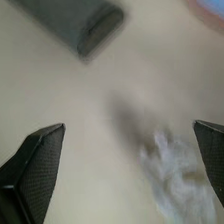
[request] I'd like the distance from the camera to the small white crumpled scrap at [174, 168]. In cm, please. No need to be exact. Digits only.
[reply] 14
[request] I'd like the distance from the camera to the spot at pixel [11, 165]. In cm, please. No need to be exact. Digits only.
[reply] 6
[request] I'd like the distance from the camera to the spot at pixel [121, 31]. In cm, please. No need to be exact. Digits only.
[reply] 19
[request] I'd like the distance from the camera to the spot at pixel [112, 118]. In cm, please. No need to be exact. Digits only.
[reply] 17
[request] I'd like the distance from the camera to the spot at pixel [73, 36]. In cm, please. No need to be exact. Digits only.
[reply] 17
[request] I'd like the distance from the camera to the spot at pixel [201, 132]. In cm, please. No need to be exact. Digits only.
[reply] 9
